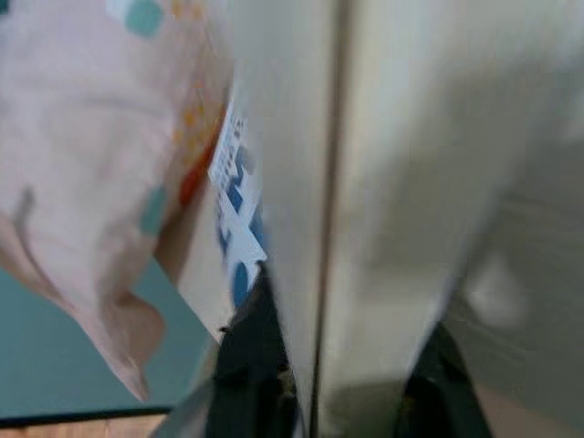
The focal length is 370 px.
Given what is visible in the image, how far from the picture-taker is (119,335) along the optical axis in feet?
0.893

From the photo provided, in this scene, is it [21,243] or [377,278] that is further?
[21,243]

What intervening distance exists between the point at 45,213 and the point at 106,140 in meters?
0.057

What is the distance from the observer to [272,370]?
64 mm

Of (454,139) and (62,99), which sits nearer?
(454,139)

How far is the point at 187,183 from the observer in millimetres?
279

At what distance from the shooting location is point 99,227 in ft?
0.779

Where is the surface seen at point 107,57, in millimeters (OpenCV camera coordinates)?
(-112, -95, 224)

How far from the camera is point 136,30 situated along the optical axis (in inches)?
9.02

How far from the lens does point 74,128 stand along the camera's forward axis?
224mm

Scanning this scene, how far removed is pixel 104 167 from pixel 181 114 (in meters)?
0.060

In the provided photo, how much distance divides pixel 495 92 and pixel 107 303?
264 millimetres

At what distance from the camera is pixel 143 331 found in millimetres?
295

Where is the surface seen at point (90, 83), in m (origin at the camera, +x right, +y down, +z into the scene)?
(-0.121, -0.079, 0.223)

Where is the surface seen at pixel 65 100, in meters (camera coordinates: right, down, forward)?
(-0.135, -0.068, 0.221)

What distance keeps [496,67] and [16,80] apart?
0.259m

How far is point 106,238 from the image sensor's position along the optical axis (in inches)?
9.57

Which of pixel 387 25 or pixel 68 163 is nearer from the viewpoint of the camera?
pixel 387 25

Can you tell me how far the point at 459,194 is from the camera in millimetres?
63

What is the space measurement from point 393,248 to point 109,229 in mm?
233
